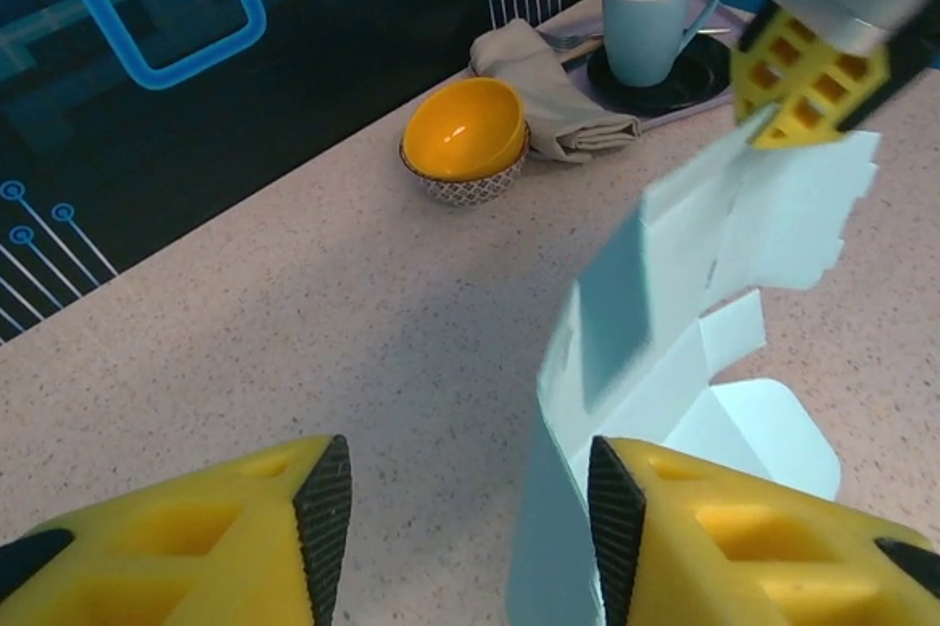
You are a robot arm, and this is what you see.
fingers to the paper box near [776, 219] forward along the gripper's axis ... 8.8in
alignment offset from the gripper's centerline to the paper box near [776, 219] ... 6.1in to the right; 2.5in down
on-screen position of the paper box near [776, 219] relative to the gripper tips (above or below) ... above
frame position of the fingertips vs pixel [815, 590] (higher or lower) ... higher
